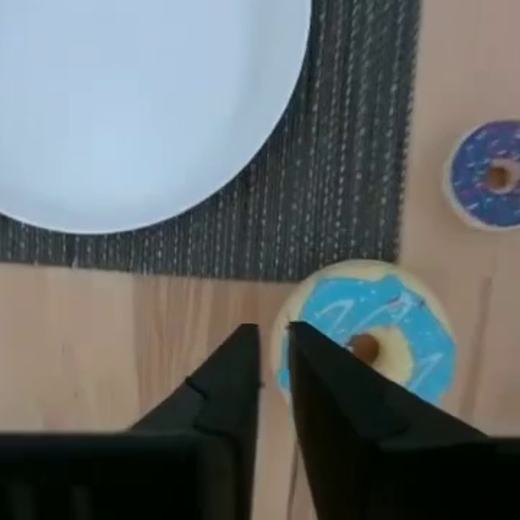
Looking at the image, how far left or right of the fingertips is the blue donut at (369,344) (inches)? Right: 1.9 inches.
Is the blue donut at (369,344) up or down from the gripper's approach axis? Down.
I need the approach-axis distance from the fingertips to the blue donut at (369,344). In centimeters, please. ~8.7 centimeters.
